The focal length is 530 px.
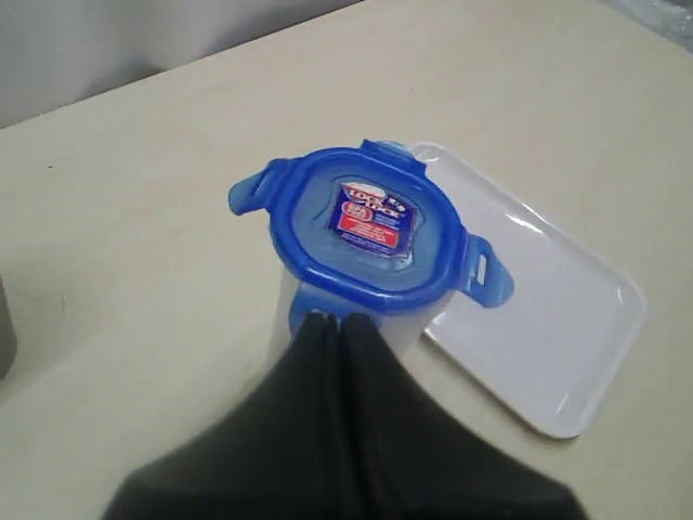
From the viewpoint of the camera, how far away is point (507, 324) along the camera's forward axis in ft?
1.412

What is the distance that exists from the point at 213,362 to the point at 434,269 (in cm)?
19.9

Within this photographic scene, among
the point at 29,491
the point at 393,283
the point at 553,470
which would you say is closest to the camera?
the point at 393,283

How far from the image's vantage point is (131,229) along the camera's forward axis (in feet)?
1.364

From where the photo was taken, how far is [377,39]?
68.3cm

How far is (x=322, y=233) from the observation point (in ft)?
0.722

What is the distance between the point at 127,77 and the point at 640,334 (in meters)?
0.514

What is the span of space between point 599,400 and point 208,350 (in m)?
0.288

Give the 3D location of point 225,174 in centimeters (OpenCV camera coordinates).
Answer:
(-10.5, -5.4, 47.5)

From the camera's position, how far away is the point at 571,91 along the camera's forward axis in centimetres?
70.1

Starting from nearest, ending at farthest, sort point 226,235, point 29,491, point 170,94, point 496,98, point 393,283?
1. point 393,283
2. point 29,491
3. point 226,235
4. point 170,94
5. point 496,98

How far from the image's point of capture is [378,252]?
0.725 feet

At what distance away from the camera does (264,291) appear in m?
0.403

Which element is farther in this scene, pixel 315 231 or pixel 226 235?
pixel 226 235

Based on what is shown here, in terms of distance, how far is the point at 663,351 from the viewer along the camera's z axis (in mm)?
446

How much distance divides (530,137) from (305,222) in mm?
466

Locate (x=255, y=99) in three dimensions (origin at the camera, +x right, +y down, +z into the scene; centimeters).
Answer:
(-9.2, -14.2, 55.3)

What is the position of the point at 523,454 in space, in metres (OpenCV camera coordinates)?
(0.121, 0.147, 0.362)

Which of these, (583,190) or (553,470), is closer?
(553,470)

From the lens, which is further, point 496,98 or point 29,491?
point 496,98

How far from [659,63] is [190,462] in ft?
3.092

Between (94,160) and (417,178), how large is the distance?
31.7cm

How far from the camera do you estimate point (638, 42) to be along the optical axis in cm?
84.6
